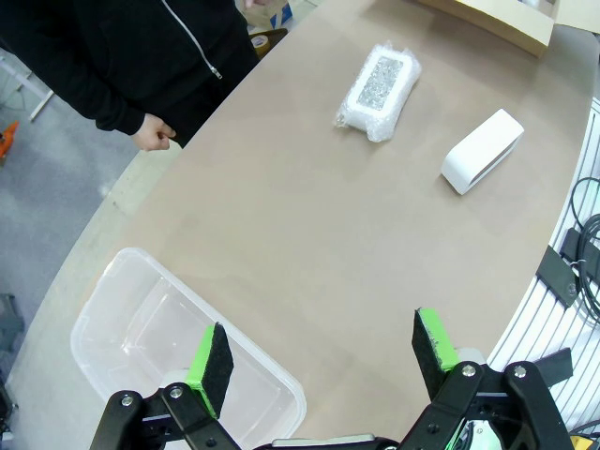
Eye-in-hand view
Is the bare clock seen at (480, 151) at a shallower depth than point (494, 169)? True or false?
=> True.
Tell me which of point (36, 127) and point (222, 186) is more distant from the lens.
=> point (36, 127)
So how far away from us is point (296, 127) in this picture? I need it in cm. Just the number.
=> 54
